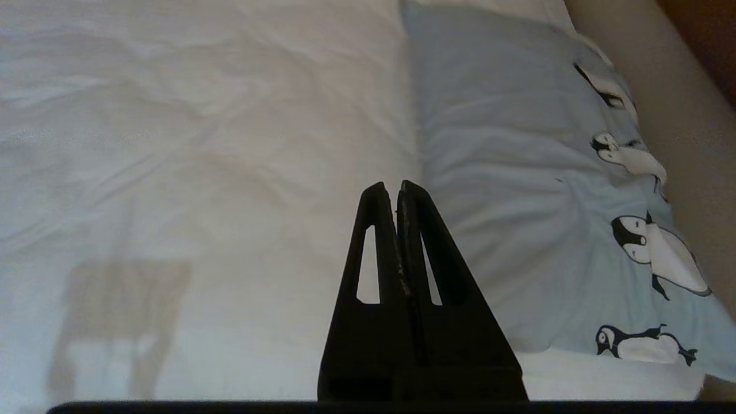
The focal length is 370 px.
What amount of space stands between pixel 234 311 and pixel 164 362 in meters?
0.091

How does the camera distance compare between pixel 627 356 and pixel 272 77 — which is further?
pixel 272 77

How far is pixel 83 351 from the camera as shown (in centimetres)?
41.7

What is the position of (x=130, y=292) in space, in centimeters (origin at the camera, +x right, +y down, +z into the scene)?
(-29.1, 10.0, 44.6)

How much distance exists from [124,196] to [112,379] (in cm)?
23.3

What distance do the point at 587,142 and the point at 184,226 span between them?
50.0 cm

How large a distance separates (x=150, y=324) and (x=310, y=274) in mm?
192

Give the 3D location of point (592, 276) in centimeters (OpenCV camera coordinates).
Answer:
(21.5, 6.5, 36.3)

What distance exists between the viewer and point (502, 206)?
1.220 feet

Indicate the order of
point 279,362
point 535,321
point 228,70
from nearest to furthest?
point 535,321
point 279,362
point 228,70

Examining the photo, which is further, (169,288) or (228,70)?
(228,70)

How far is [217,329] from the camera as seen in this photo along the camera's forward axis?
441mm

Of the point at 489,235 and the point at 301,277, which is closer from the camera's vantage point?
the point at 489,235

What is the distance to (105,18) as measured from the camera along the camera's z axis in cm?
68.6

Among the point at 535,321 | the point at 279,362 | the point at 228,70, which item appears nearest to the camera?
the point at 535,321

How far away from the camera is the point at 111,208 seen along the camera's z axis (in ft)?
1.625

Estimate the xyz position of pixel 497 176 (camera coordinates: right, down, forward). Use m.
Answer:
(0.130, -0.035, 0.388)

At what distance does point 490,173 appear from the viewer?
1.287ft

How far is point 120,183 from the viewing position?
0.516 meters

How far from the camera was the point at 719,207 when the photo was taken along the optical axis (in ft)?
1.807

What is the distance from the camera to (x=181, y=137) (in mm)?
564

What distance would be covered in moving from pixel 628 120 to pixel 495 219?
253 mm

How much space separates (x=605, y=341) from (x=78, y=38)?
914 millimetres
